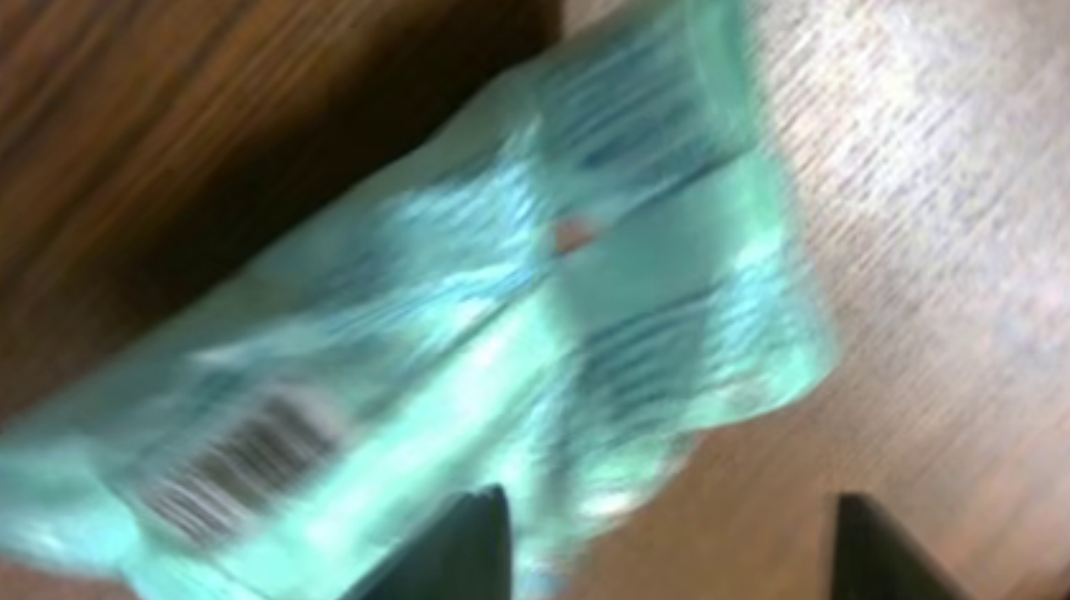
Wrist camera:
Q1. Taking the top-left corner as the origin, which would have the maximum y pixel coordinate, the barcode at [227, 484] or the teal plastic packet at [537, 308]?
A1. the barcode

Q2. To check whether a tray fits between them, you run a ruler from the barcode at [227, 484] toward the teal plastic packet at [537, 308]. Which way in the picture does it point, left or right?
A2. right

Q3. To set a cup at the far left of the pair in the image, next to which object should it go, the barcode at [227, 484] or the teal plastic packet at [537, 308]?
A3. the barcode

